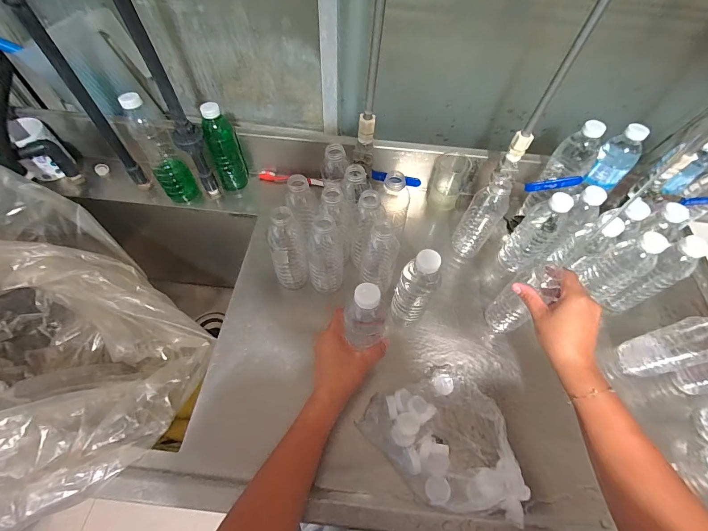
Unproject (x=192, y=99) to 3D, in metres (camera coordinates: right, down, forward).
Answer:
(-0.373, -0.383, 0.769)

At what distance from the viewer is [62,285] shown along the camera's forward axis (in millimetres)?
542

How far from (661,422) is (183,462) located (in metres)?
0.691

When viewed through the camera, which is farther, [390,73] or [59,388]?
[390,73]

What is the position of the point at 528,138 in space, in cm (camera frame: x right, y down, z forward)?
(27.3, -20.0, 52.2)

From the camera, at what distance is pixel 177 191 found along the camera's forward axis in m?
0.684

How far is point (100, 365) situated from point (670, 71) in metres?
1.179

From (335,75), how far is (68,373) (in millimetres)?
668

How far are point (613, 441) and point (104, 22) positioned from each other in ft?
3.332

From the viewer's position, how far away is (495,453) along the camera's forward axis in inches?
18.29

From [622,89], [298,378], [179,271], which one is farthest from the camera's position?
[179,271]

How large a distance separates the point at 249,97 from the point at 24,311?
616 millimetres

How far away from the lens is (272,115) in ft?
2.547

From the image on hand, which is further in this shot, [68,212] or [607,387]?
[68,212]

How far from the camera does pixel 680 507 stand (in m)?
0.300

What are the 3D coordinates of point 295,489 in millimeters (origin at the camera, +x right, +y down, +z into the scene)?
(-64, 246, 365)

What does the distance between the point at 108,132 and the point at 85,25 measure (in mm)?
210

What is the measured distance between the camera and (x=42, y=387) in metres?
0.476

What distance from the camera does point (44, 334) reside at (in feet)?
2.098

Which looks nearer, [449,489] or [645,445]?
[645,445]

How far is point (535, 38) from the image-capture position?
57.4 centimetres

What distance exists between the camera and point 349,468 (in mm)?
486

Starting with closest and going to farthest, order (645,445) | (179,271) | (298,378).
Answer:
(645,445), (298,378), (179,271)
